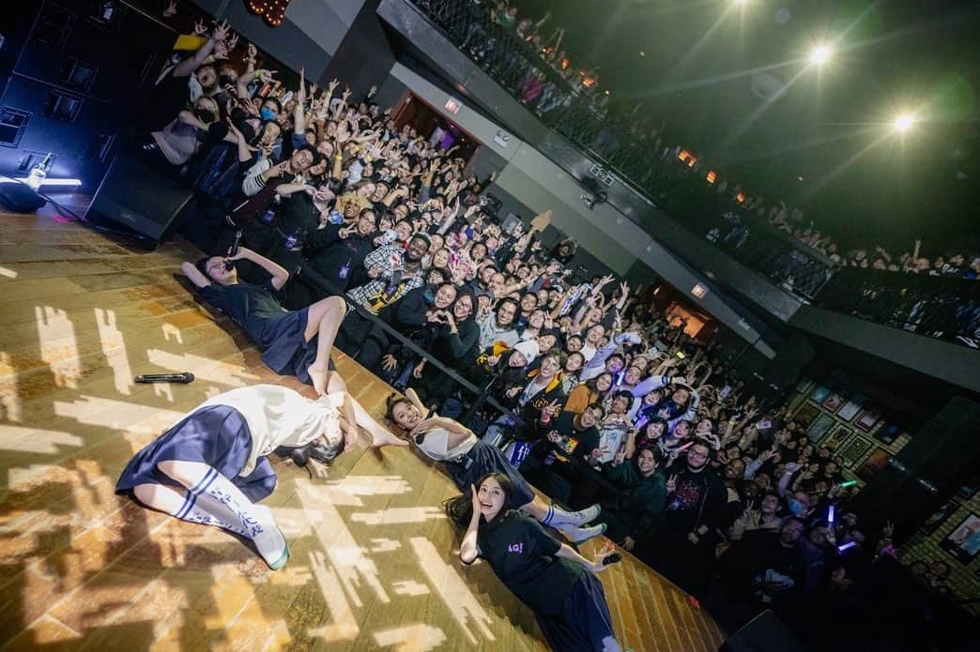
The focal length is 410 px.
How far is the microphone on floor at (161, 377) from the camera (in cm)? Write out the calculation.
Edge pixels: (134, 377), (195, 377)
Physical size ~ 38.8 cm
Size in the image = 195 - 134 = 61 px
Distance = focal length * physical size / size in the image = 410 * 38.8 / 61 = 260.8 cm
